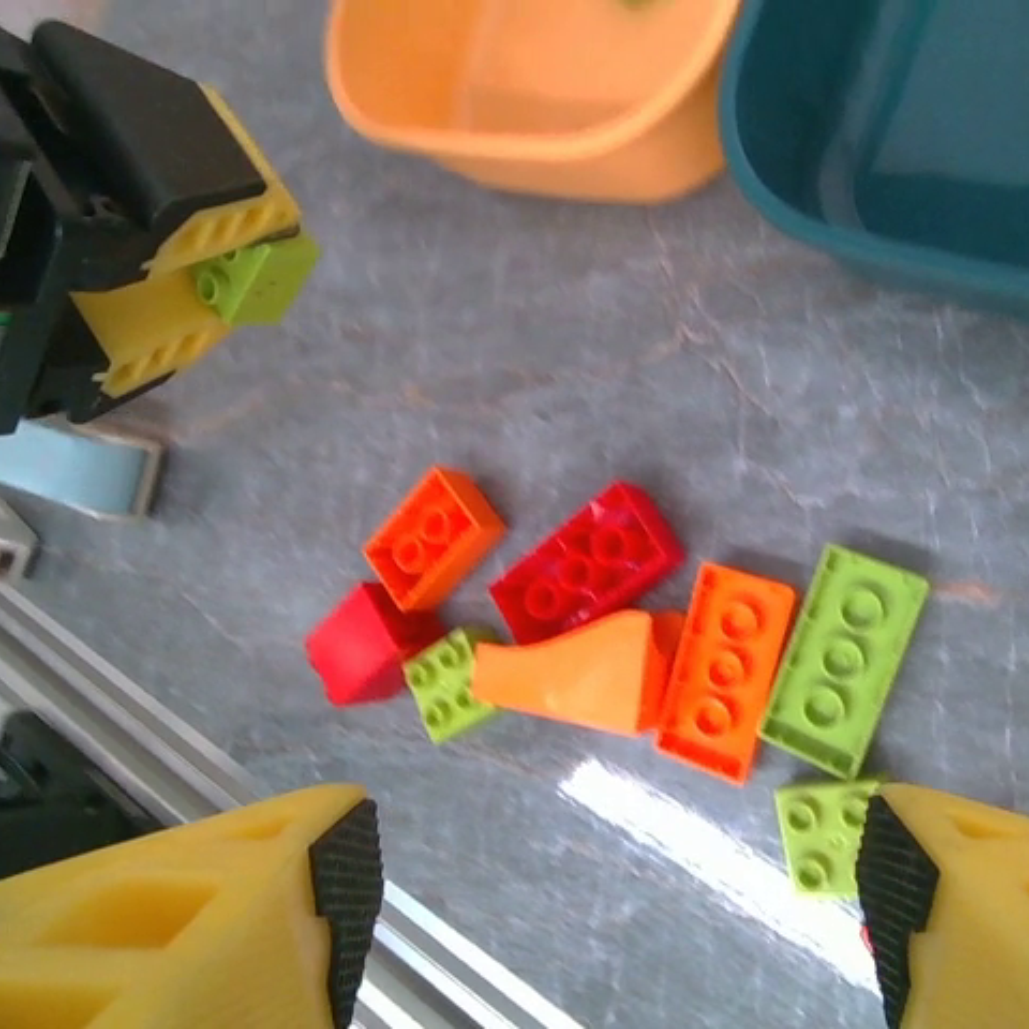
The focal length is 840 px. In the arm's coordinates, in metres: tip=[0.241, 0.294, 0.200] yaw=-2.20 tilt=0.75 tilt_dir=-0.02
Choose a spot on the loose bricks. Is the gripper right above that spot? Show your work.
Loose bricks: pixel (590, 562)
Where the gripper would land: (905, 697)
Offset right in the picture ≈ -0.096 m
Offset up in the picture ≈ 0.043 m
Picture right, in the arm's axes = (cos(yaw), sin(yaw)) = (cos(-2.20), sin(-2.20)) = (-0.589, -0.808)
Picture up, in the arm's axes = (-sin(yaw), cos(yaw)) = (0.808, -0.589)
Move = offset right × picture right + offset up × picture up = -0.096 × (-0.589, -0.808) + 0.043 × (0.808, -0.589) = (0.091, 0.052) m
New position = tip + move = (0.241, 0.294) + (0.091, 0.052) = (0.332, 0.346) m
Distance to move = √(0.091² + 0.052²) = 0.105 m
Lined up (within 0.02 m)? 0.105 ≥ 0.02, so no
